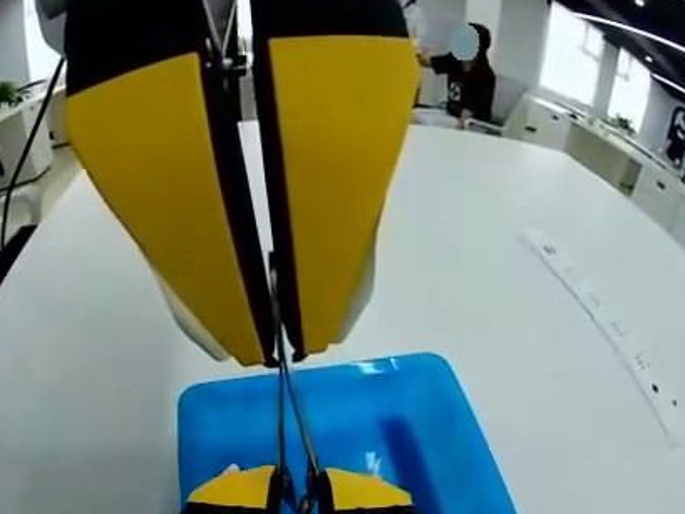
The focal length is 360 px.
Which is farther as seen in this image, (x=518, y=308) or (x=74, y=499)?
(x=518, y=308)

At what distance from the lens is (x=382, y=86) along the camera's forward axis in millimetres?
44

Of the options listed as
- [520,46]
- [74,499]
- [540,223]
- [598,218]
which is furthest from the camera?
[520,46]

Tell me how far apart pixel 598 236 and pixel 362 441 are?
1.593ft

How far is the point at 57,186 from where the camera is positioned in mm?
2130

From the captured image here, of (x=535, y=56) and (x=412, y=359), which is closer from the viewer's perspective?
(x=412, y=359)

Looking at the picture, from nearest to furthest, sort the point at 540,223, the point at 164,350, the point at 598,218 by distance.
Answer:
the point at 164,350, the point at 540,223, the point at 598,218

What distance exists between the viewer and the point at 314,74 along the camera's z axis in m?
0.042

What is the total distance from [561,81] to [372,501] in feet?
17.364

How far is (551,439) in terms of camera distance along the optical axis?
0.579 ft

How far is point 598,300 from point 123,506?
43.5 centimetres

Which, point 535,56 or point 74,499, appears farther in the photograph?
point 535,56

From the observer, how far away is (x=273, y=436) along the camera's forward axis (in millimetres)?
156

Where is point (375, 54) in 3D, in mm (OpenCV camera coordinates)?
(5, -28, 43)

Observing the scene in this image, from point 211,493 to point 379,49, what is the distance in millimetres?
102

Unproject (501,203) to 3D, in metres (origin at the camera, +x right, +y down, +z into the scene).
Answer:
(0.220, -0.080, 0.455)

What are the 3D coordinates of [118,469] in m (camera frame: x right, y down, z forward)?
(-0.116, 0.108, 0.132)

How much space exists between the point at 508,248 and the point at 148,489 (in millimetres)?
379

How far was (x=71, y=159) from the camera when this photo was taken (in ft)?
8.674

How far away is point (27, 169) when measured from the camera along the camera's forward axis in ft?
7.330

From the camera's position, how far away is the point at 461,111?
6.583ft

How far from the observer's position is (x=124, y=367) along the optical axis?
0.612ft

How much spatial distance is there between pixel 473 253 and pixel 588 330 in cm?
13.8
